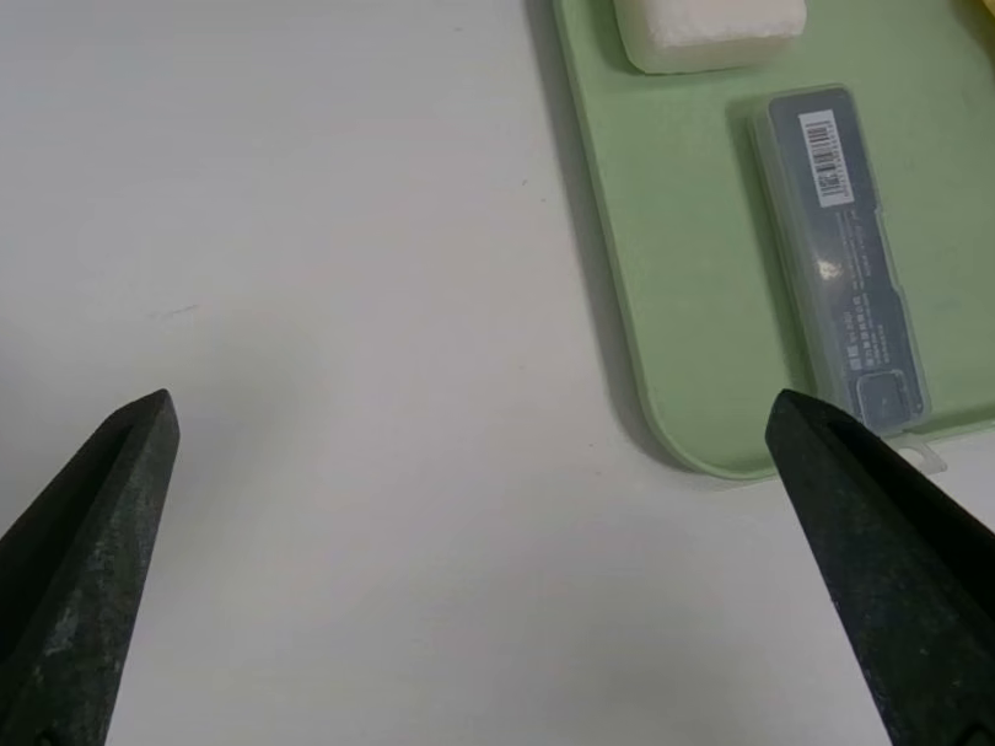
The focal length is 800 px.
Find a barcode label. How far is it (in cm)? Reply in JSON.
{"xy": [832, 180], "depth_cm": 28.1}
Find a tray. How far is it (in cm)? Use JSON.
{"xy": [919, 53], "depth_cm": 30.4}
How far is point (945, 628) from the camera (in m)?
0.08
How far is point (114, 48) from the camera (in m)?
0.27
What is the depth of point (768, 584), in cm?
28.4
